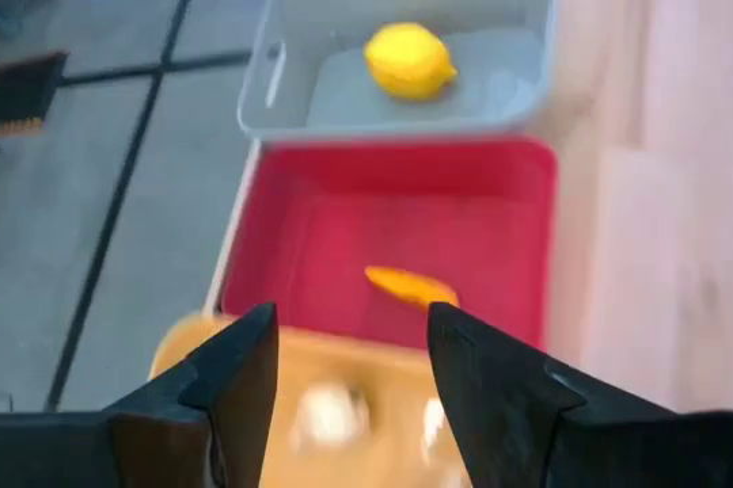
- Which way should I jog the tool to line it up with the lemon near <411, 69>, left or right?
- I'm going with right.
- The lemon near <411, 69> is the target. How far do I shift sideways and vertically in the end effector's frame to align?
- Go 5.8 centimeters right and 6.8 centimeters up.
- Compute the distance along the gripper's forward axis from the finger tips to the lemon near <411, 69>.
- The lemon near <411, 69>: 23.4 centimeters.
